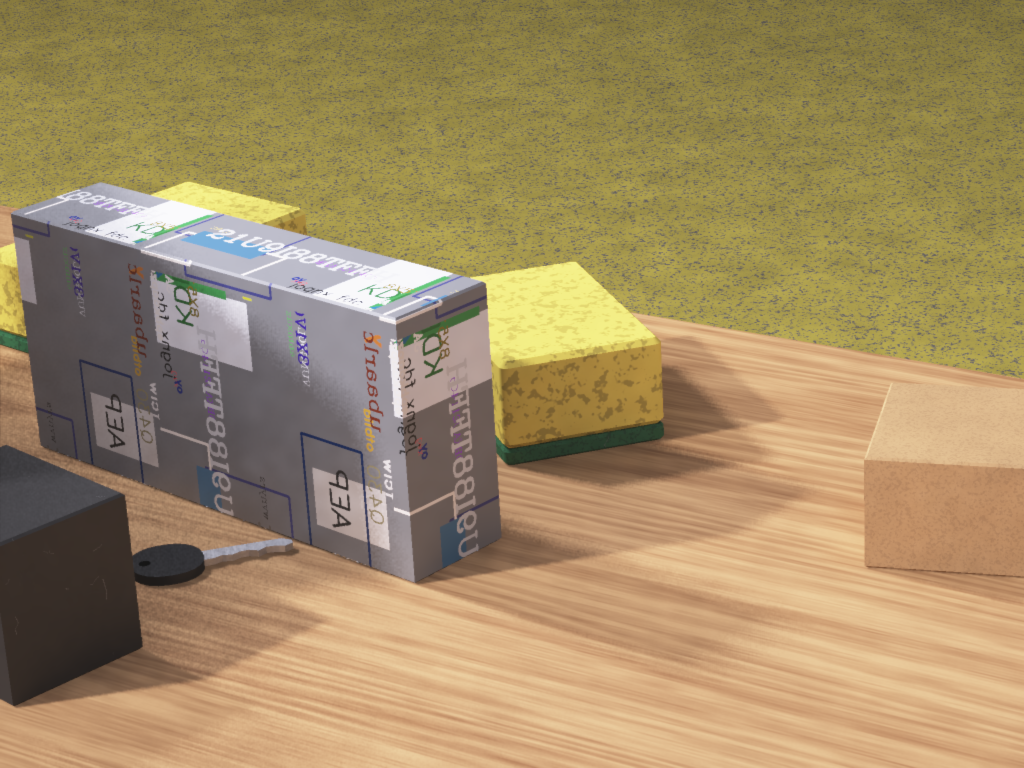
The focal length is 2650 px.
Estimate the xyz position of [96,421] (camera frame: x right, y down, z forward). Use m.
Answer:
(-0.146, 0.013, 0.932)

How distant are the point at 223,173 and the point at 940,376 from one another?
2.400m

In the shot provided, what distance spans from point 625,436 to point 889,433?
12.4 cm

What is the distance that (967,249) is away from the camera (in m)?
2.901

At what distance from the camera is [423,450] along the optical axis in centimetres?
83.0

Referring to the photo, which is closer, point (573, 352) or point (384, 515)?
point (384, 515)

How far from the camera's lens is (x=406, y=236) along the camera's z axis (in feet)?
9.984

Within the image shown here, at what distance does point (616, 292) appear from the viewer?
9.294ft

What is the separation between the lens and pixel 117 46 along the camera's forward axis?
3.930 m

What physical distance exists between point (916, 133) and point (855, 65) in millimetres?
333

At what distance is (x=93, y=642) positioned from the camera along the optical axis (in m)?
0.795

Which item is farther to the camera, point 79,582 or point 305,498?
point 305,498

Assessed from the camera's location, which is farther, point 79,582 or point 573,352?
point 573,352

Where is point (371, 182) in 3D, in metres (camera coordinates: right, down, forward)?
(-0.172, -0.246, 3.242)

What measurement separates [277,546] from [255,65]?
2.977m

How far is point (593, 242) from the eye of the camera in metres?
2.989

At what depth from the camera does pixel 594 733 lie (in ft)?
2.451

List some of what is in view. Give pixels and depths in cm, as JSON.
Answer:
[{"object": "key", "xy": [193, 560], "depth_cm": 85.8}]
